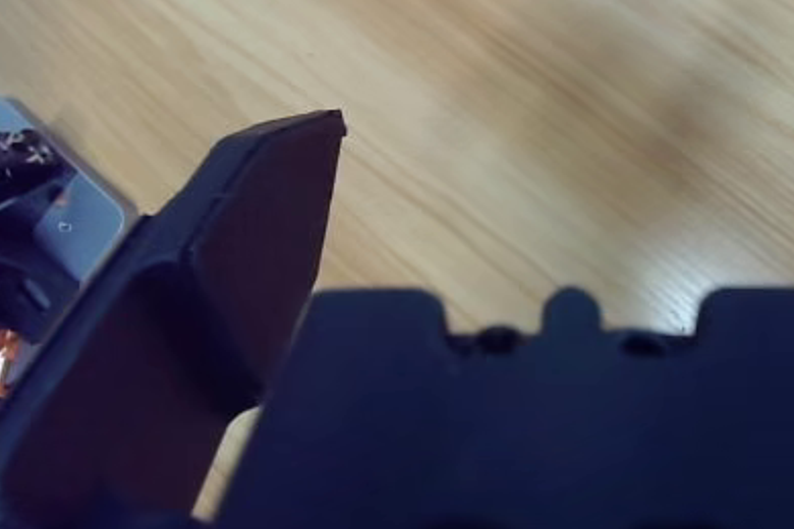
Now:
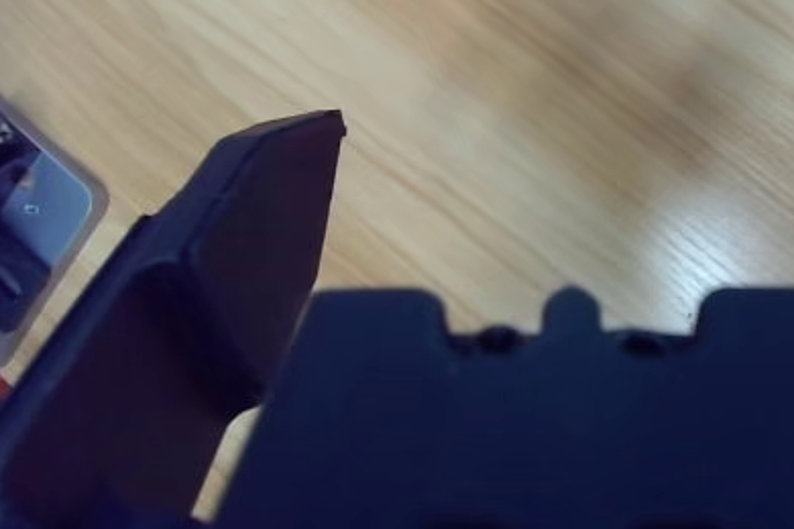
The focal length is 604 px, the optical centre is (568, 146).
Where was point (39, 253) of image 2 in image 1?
[70, 269]
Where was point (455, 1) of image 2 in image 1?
[468, 38]
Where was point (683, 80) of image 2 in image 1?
[675, 110]
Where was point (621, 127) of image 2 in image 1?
[620, 152]
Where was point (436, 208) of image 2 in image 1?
[447, 227]
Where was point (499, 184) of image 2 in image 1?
[506, 204]
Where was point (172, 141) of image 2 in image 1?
hidden
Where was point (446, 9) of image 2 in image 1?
[460, 45]
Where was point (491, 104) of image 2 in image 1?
[500, 131]
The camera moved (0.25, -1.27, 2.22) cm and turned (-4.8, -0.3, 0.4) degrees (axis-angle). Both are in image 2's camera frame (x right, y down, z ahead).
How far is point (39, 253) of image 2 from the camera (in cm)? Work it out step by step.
Same point in image 1: (70, 269)
Lens distortion: small
With the camera's turn undone = (70, 269) rotated by (4.8, 0.3, -0.4) degrees = (83, 220)
Shift in x = 83 - 39 = 44 px
Pixels from centre = 83 - 568 = -485 px
Depth = (focal length * move right - pixels from centre * move ahead) / shift = (604 * 0.25 - (-485) * 2.22) / 44 = (151 - (-1076.7)) / 44 = 1227.7 / 44 = 27.9 cm
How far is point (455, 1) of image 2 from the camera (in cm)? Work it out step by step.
Same point in image 1: (468, 38)
Lens distortion: small
With the camera's turn undone = (468, 38) rotated by (4.8, 0.3, -0.4) degrees = (468, -14)
Shift in y = -14 - 1 = -15 px
Pixels from centre = -14 - 146 = -160 px
Depth = (focal length * move down - pixels from centre * move ahead) / shift = (604 * (-1.27) - (-160) * 2.22) / (-15) = (-767.08 - (-355.2)) / (-15) = -411.88 / (-15) = 27.5 cm
